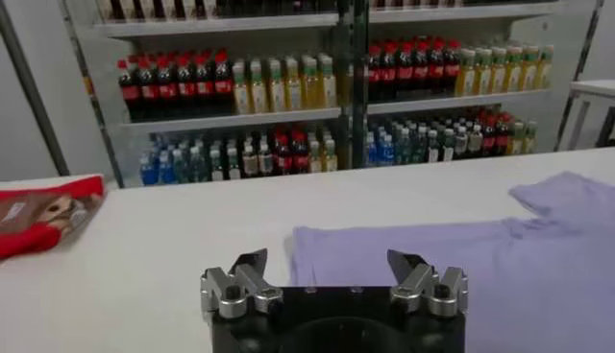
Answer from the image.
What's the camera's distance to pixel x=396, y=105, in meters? 1.338 meters.
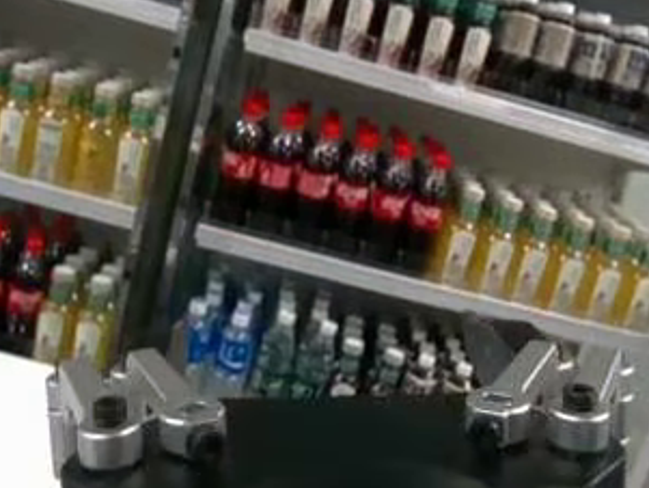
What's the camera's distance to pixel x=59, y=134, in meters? 1.276 meters.
